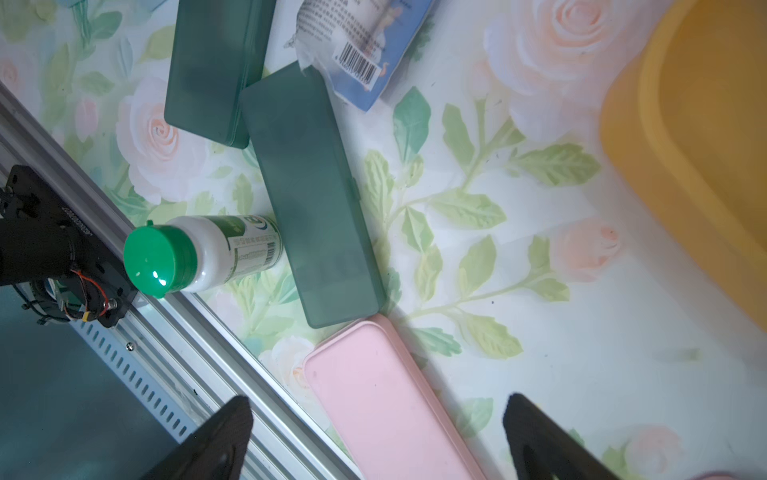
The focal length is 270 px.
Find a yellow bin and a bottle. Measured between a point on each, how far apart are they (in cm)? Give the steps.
Yellow bin: at (683, 129), depth ≈ 17.8 cm
Bottle: at (190, 254), depth ≈ 16.8 cm
Gap in the image plane ≈ 32.9 cm
Depth gap = 17.8 - 16.8 = 1.0 cm
Straight-line distance = √(gap in the image plane² + depth gap²) = √(32.9² + 1.0²) = 32.9 cm
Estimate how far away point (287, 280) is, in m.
0.266
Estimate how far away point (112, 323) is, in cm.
30.8
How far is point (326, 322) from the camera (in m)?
0.233
